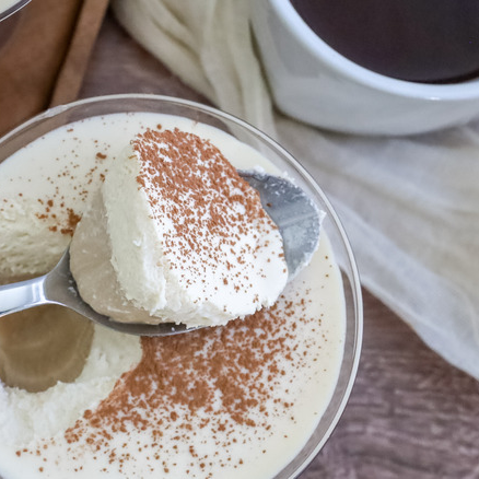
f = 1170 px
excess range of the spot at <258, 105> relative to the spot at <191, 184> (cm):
3.7
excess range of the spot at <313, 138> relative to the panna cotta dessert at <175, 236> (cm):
4.9
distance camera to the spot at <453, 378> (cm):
26.9
